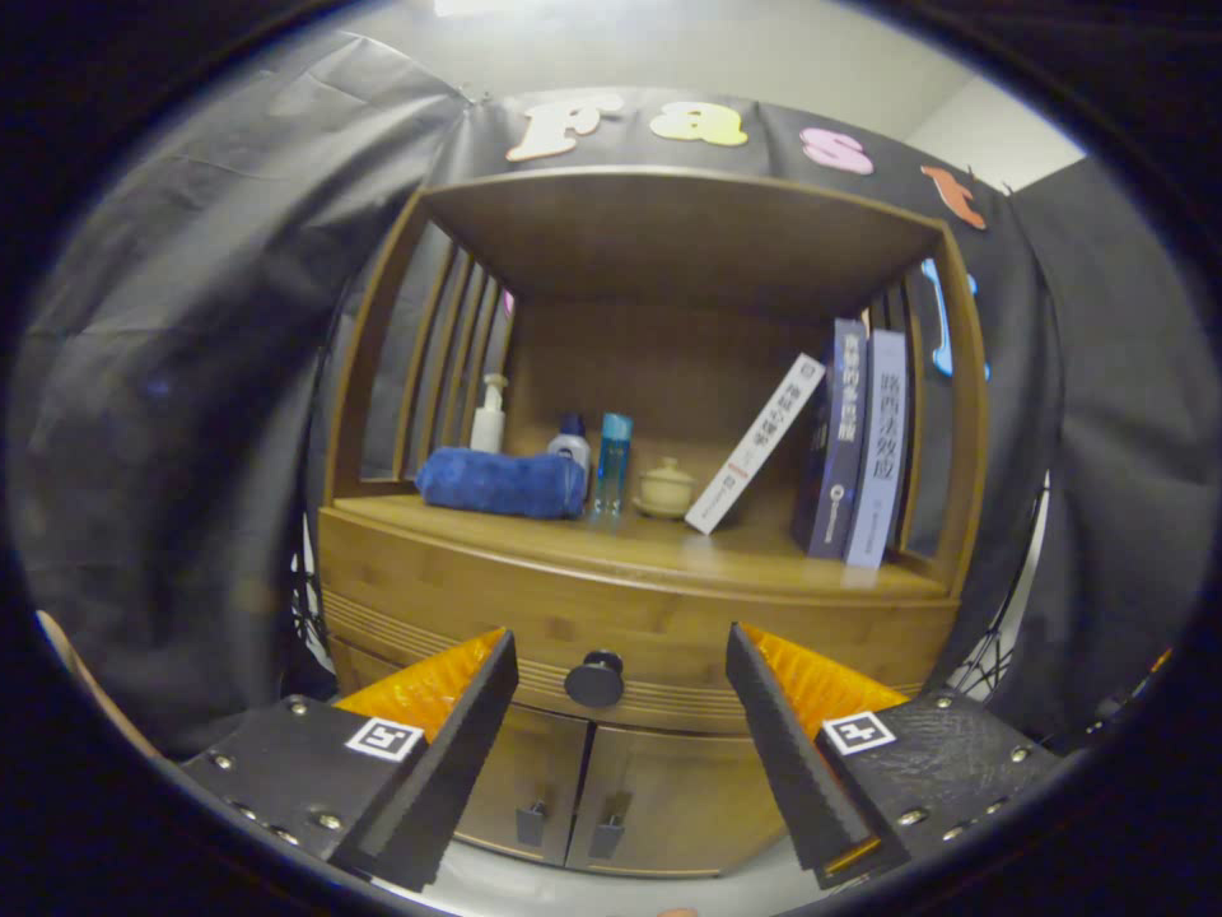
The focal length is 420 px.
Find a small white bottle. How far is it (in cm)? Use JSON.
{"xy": [489, 415], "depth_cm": 54.4}
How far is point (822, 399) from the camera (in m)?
0.411
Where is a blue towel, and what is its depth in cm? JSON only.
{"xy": [483, 482], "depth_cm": 38.7}
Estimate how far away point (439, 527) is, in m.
0.314
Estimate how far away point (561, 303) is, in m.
0.627
